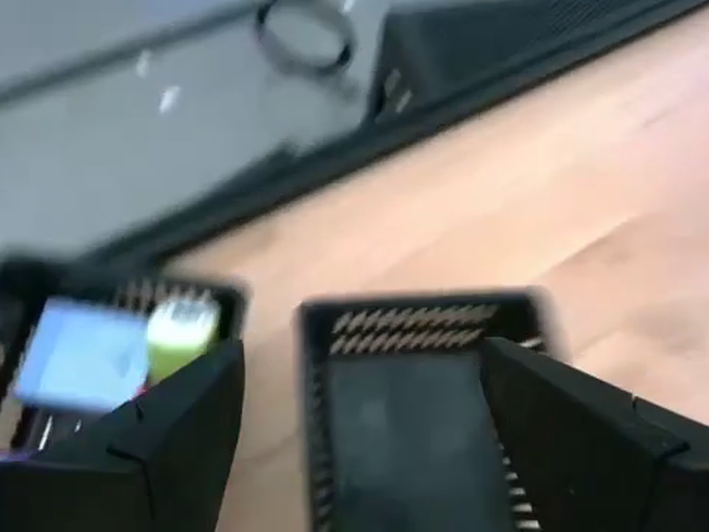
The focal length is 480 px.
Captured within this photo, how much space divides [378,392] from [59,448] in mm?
196

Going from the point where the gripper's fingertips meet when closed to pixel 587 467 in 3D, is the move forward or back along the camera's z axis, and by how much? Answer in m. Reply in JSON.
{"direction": "back", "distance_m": 0.036}

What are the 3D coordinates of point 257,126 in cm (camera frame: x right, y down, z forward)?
(-27.5, -39.4, 133.8)

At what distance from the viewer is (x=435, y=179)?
0.30 m

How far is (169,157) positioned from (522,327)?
123.0 cm

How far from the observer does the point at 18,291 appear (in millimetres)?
198

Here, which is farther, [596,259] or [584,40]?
[584,40]

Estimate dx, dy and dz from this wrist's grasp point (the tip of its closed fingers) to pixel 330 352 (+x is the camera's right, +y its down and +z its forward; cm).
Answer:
(-1.4, 2.4, 13.4)

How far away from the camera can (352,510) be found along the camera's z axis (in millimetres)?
219

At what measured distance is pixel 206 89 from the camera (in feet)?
4.49

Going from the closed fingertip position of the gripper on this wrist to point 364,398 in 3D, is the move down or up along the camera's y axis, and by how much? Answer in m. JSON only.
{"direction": "down", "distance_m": 0.046}

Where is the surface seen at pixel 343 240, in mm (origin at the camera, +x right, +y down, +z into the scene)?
(-7, -15, 274)

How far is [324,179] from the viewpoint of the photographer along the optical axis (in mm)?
281

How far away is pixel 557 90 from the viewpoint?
34.4cm

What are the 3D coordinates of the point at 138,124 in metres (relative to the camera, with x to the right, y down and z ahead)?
(-0.606, -0.395, 1.295)

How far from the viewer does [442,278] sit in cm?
27.3

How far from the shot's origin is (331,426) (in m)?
0.23

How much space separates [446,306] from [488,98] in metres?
0.17

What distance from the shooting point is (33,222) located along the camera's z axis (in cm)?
114.1

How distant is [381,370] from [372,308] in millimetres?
47

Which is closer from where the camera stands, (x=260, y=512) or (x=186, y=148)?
(x=260, y=512)

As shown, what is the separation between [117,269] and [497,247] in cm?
20.4

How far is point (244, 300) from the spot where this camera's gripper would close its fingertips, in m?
0.10

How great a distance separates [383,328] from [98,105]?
1392 mm

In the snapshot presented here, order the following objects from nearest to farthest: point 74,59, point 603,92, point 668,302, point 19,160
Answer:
point 668,302 → point 603,92 → point 19,160 → point 74,59

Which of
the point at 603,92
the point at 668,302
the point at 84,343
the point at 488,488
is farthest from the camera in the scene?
the point at 603,92

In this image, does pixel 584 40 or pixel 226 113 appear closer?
pixel 584 40
